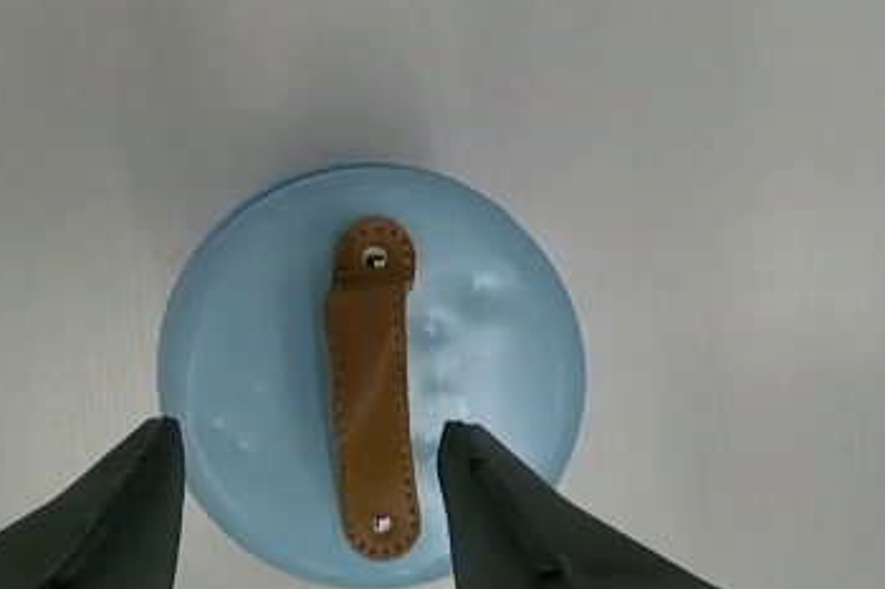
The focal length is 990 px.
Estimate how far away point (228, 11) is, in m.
0.38
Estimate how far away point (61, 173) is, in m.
0.39
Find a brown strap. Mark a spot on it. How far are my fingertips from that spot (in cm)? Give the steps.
Where the fingertips would meet: at (319, 448), depth ≈ 14.9 cm
Brown strap: at (375, 261), depth ≈ 22.7 cm
Forward = object depth − fingertip depth = 22.7 − 14.9 = 7.8 cm
Right of the fingertips ≈ 1.2 cm
Down from the fingertips ≈ -3.3 cm
Distance = √(forward² + right² + down²) = √(7.8² + 1.2² + (-3.3)²) = 8.6 cm
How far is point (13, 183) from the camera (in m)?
0.39
